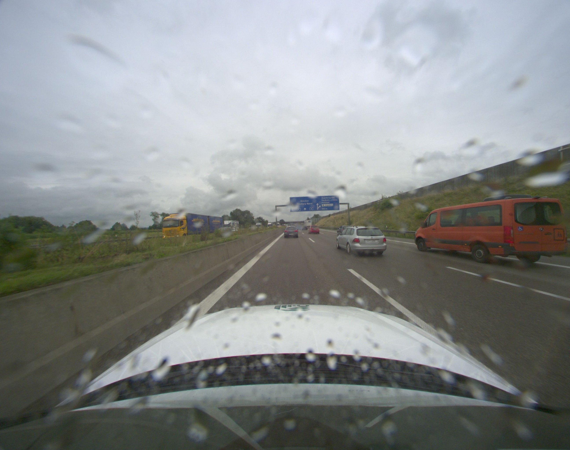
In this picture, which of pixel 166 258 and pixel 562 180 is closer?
pixel 166 258

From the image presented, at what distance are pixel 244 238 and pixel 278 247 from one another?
14.6 ft

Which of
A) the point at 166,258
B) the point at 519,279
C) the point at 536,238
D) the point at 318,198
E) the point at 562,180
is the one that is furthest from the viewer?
the point at 318,198

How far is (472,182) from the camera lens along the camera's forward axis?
29841 millimetres

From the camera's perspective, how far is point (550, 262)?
24.3ft

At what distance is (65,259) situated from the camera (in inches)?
169

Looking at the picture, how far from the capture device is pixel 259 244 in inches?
593

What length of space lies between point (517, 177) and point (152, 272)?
32772 mm

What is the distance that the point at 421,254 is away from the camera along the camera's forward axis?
10570 millimetres

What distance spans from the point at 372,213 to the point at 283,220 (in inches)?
955

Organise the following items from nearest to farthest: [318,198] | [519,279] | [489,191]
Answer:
[519,279] → [489,191] → [318,198]

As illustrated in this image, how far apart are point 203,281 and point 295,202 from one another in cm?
5628

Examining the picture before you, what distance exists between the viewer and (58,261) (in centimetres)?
400

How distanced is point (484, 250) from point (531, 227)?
182 cm

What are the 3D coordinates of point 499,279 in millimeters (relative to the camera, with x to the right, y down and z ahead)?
(5606, 1477, 5693)

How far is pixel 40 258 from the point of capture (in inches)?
152

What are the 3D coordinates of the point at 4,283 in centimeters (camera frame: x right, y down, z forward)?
(-303, 63, 227)

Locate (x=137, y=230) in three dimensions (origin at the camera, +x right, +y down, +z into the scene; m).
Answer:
(-4.46, 0.19, 6.29)

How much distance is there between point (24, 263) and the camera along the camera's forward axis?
3409mm

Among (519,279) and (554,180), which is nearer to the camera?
(519,279)

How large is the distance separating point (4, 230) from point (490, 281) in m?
9.95

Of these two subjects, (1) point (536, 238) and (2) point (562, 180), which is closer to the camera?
(1) point (536, 238)

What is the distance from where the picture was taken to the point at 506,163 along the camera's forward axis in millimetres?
24970
